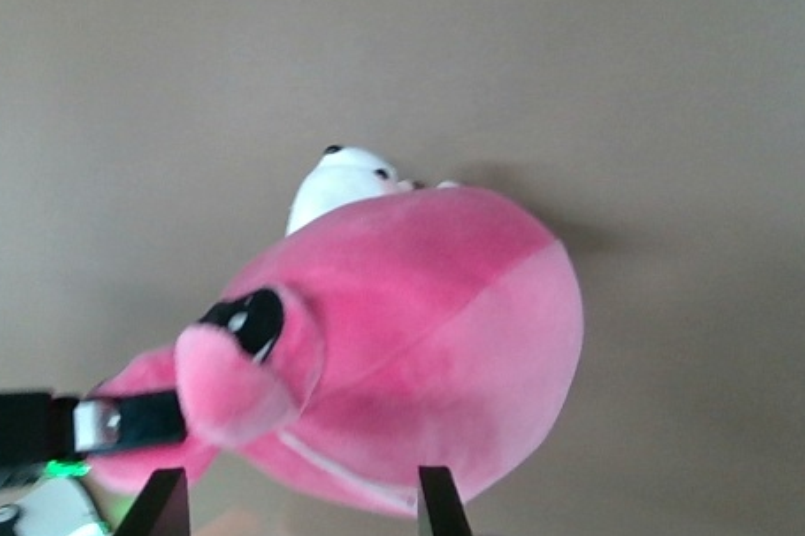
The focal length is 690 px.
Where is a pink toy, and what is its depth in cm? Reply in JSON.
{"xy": [402, 335], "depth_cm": 20.7}
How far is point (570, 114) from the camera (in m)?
0.552
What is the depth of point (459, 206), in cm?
23.8
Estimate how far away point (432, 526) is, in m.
0.131
